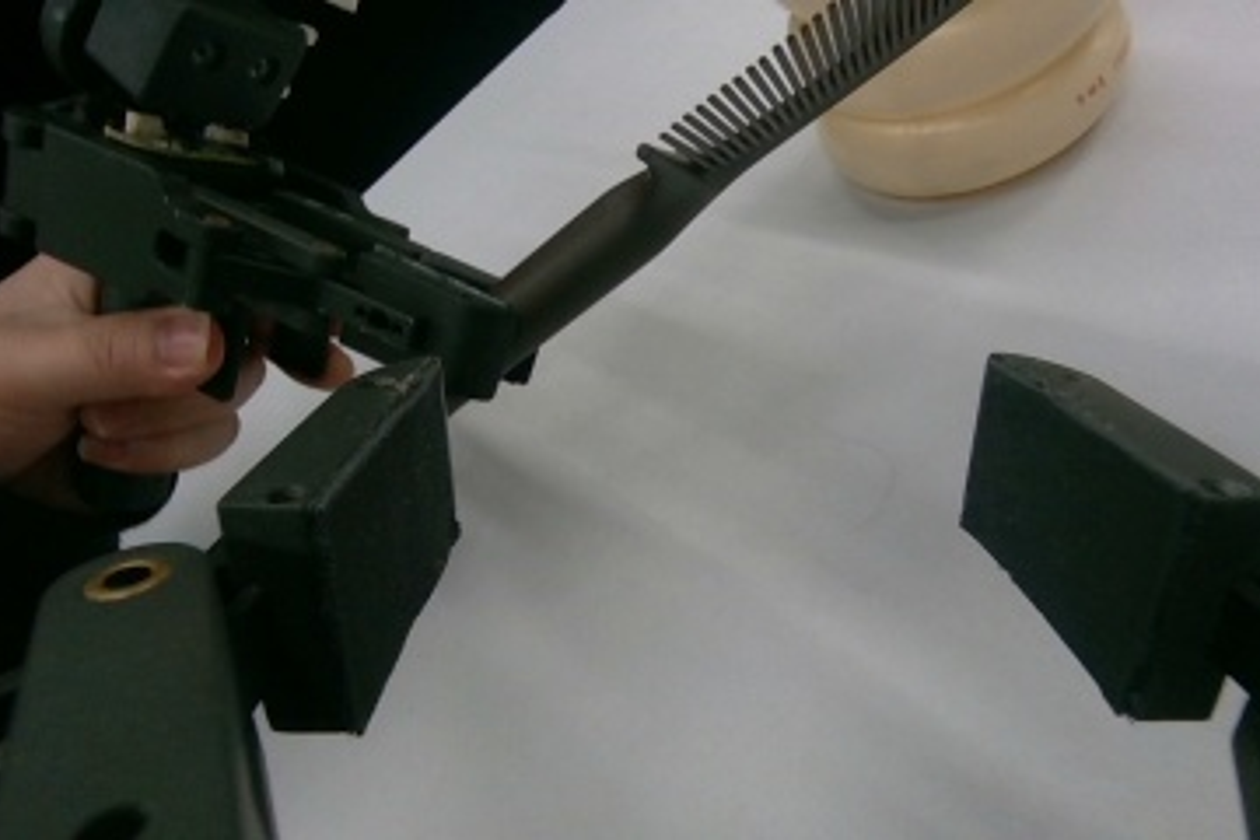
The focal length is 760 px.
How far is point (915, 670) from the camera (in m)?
0.173
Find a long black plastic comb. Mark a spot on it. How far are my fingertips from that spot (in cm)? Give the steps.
Where the fingertips would meet: at (716, 463), depth ≈ 11.2 cm
Long black plastic comb: at (831, 43), depth ≈ 15.2 cm
Ahead = object depth - fingertip depth = 15.2 - 11.2 = 4.0 cm
Right of the fingertips ≈ 2.6 cm
Down from the fingertips ≈ -8.2 cm
Distance = sqrt(ahead^2 + right^2 + down^2) = sqrt(4.0^2 + 2.6^2 + (-8.2)^2) = 9.5 cm
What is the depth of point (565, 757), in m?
0.199
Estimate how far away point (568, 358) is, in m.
0.304
